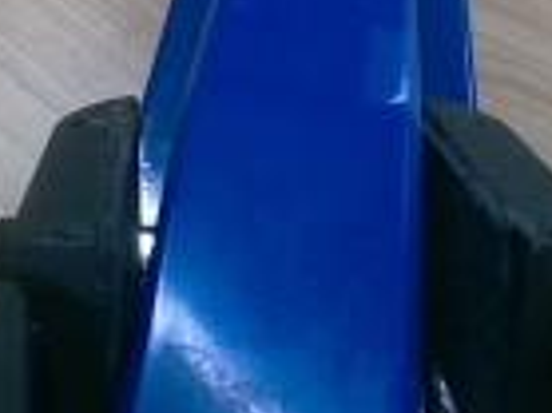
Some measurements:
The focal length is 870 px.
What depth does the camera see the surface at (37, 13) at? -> Looks like 15.9 cm.
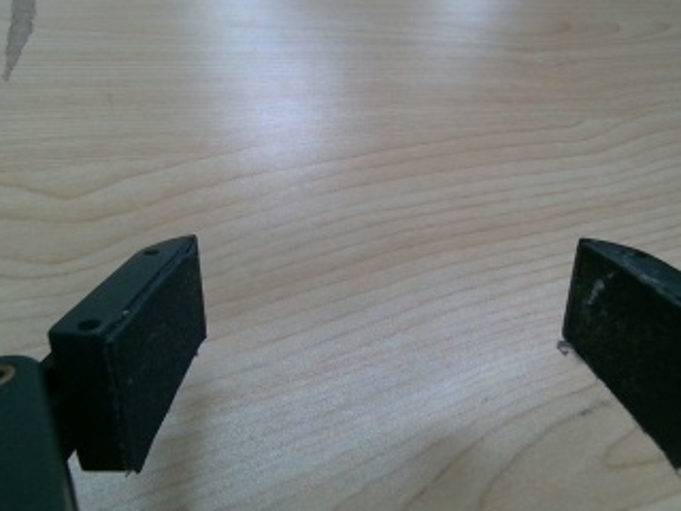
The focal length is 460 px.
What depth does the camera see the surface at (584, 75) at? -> Looks like 25.4 cm.
